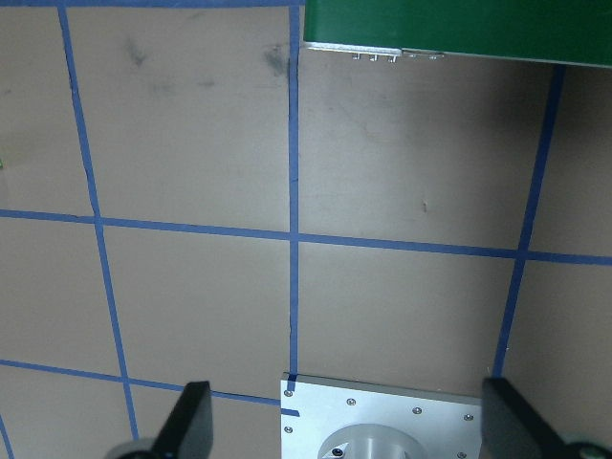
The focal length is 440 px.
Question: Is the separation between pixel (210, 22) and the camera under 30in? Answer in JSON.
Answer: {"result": true}

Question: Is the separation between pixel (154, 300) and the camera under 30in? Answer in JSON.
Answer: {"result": true}

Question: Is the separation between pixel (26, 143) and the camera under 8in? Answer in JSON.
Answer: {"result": false}

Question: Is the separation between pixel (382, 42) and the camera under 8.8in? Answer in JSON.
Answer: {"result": false}

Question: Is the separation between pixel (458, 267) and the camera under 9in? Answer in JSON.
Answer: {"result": false}

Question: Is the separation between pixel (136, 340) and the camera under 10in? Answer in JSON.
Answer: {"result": false}

